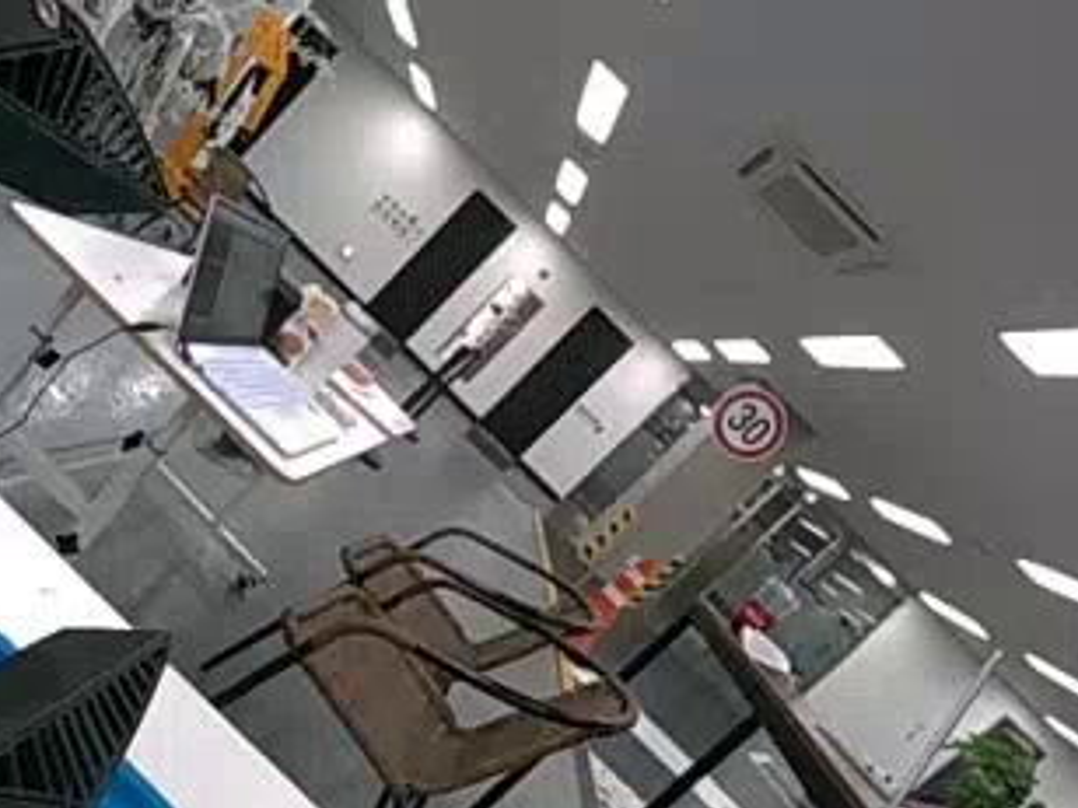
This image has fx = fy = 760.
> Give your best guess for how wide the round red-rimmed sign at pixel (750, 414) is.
43.7 cm, roughly.
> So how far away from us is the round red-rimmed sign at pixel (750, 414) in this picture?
Roughly 472.2 cm.
